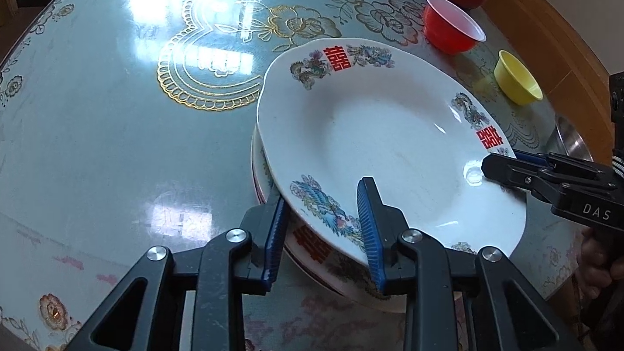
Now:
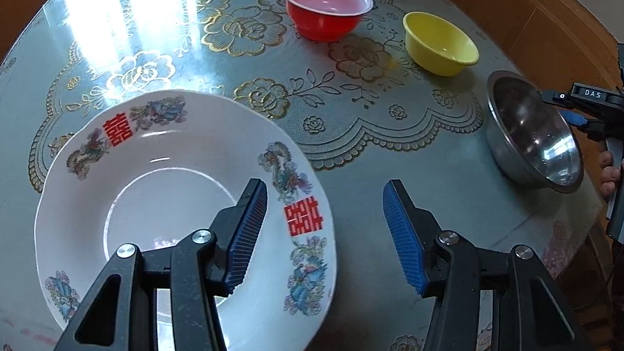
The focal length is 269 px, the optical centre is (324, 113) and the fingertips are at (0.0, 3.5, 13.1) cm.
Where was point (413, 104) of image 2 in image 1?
[502, 117]
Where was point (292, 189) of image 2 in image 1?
[478, 121]
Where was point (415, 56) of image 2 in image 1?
[501, 84]
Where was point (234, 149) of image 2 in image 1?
[435, 96]
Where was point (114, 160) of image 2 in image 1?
[335, 83]
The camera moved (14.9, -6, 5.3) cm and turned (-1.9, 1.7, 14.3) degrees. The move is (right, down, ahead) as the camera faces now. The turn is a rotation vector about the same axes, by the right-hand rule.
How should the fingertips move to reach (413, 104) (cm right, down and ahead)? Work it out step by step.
Same point in image 1: (502, 117)
Lens distortion: too large to triangulate
Estimated depth ≈ 29.5 cm
Right of the camera ≈ 10.2 cm
Down from the camera ≈ -1.1 cm
Offset = (right, down, depth) − fingertips = (10.2, -1.1, 29.5) − (0.0, 3.5, 13.1) = (10.2, -4.6, 16.4) cm
Is that point where the fingertips would close? no
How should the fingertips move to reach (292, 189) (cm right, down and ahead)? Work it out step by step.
Same point in image 1: (478, 121)
Lens distortion: too large to triangulate
Estimated depth ≈ 15.5 cm
Right of the camera = (x − centre x) × depth ÷ focal length = (292 − 324) × 15.5 ÷ 269 = -1.8 cm
Down from the camera = (y − centre y) × depth ÷ focal length = (189 − 113) × 15.5 ÷ 269 = 4.4 cm
Offset = (right, down, depth) − fingertips = (-1.8, 4.4, 15.5) − (0.0, 3.5, 13.1) = (-1.8, 0.9, 2.4) cm
Is that point where the fingertips would close? no
